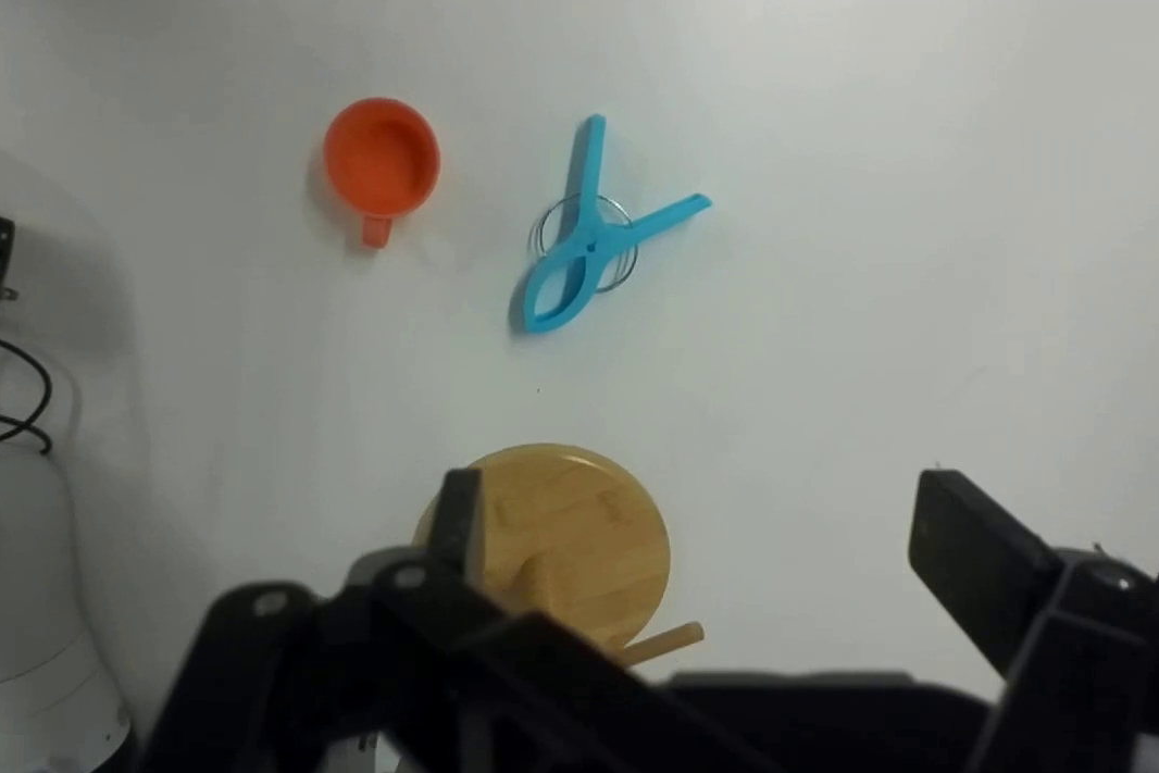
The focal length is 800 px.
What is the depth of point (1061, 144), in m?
0.441
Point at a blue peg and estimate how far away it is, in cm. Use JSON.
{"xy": [609, 236], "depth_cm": 44.0}
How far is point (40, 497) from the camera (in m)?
0.481
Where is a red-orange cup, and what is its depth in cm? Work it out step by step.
Pixel: (382, 158)
Edge pixels: (350, 104), (411, 212)
Span in the image = sqrt((411 - 350)^2 + (212 - 104)^2) = 124 px
Actual span: about 6.0 cm
Distance from the camera = focal length * actual span / span in the image = 800 * 6.0 / 124 = 38.7 cm
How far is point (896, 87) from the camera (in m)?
0.430
